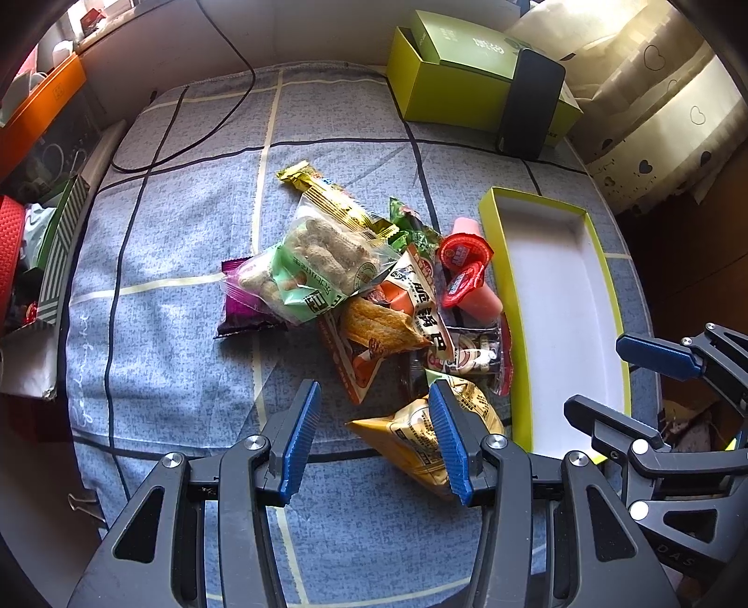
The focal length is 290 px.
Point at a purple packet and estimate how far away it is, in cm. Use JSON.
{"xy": [243, 311], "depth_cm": 19.2}
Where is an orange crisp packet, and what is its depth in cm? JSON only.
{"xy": [379, 328], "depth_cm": 17.8}
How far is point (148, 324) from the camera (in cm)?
20.4
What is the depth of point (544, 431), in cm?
22.0
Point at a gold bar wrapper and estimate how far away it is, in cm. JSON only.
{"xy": [327, 194], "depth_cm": 22.8}
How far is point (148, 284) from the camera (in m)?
0.211
